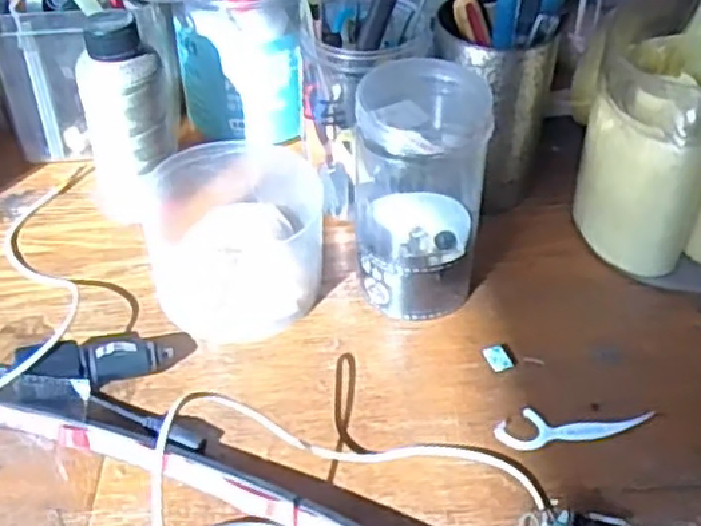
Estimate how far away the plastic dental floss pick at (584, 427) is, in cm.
39.8
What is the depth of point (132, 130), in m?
0.486
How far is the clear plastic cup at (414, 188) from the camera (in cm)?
44.1
